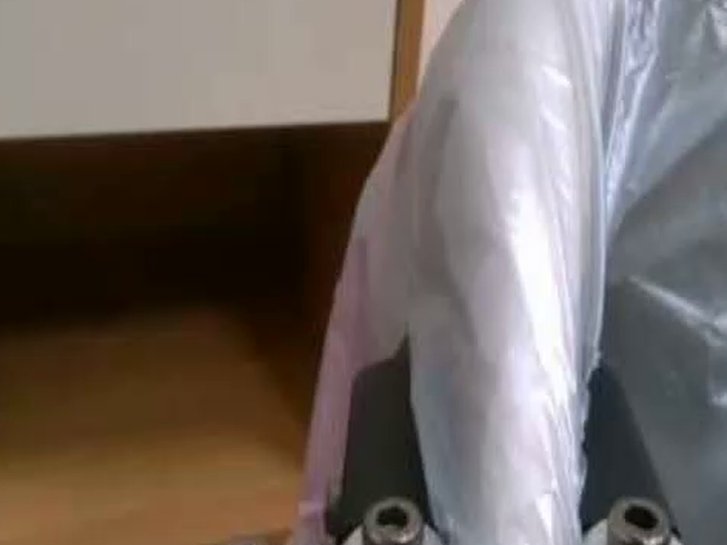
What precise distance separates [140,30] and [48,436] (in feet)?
0.897

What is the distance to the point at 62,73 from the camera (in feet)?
1.063

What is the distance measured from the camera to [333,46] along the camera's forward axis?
35.0 centimetres

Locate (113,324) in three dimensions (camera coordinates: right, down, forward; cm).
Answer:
(-19.5, 3.1, 59.8)

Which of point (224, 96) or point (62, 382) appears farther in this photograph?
point (62, 382)

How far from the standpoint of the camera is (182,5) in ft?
1.067

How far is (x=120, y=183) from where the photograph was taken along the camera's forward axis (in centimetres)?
66.5

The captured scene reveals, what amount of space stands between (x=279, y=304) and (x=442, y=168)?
1.699 ft

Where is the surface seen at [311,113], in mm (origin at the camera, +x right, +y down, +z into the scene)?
(-24, -56, 362)

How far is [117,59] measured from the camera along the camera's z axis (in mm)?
328

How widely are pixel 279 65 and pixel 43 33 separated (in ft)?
0.319

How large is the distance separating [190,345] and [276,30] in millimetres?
292

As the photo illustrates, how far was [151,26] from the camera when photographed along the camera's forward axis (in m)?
0.326

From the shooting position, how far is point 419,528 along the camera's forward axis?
0.316 feet

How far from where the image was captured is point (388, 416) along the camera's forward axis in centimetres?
11.8

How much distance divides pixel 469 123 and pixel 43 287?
576mm

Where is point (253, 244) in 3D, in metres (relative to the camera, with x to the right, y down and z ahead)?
(-0.098, -0.019, 0.688)

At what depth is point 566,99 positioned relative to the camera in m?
0.120

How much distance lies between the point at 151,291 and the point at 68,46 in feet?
1.059

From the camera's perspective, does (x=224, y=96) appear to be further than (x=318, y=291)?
No
